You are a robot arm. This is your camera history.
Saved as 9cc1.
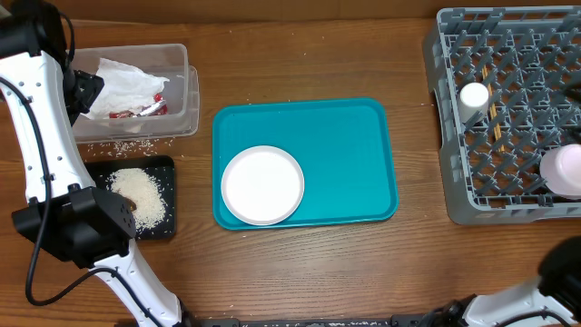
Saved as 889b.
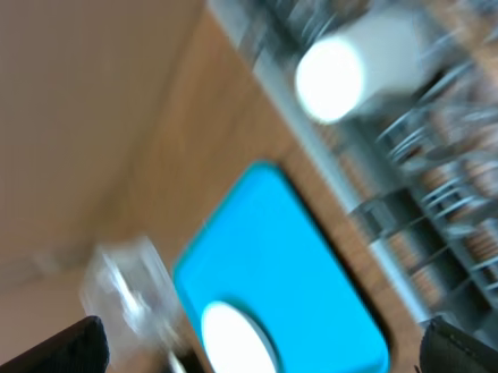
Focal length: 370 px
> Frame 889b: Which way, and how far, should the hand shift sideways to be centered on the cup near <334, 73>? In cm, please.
right 5.1 cm
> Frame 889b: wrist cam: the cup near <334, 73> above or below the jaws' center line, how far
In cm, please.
up 4.6 cm
